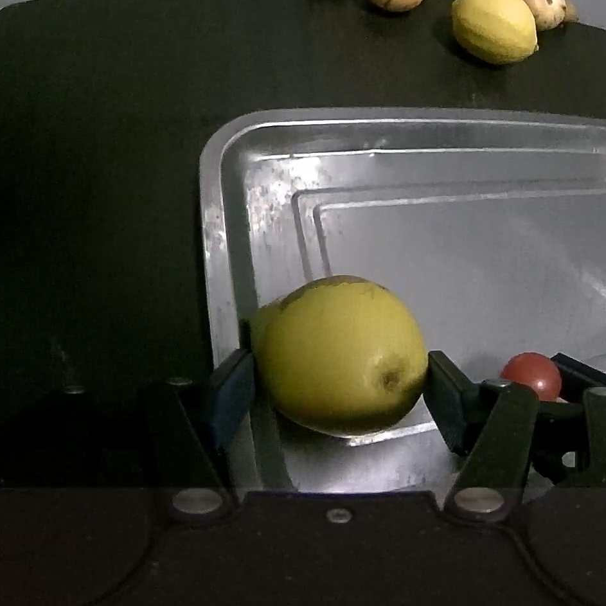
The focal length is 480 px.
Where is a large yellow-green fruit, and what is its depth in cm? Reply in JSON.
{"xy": [343, 353], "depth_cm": 12.6}
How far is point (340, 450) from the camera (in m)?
0.175
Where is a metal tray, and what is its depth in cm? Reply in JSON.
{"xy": [462, 222], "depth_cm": 24.1}
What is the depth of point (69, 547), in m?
0.041
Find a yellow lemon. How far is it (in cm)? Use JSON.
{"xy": [493, 22], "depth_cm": 28.4}
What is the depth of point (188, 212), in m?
0.210
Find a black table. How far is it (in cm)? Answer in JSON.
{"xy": [76, 124], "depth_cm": 21.9}
